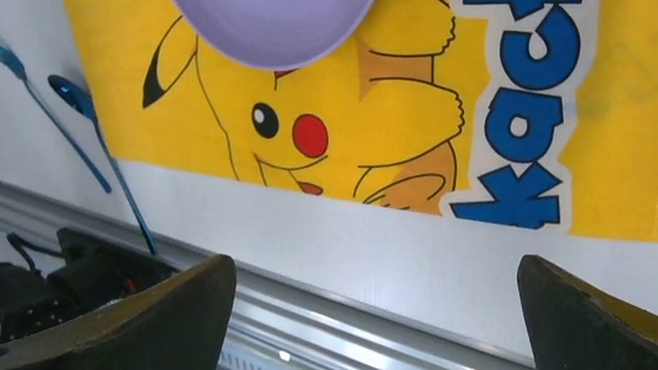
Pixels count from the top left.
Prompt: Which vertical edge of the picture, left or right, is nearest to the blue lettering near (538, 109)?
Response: Right.

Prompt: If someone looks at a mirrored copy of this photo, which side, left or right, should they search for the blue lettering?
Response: Left.

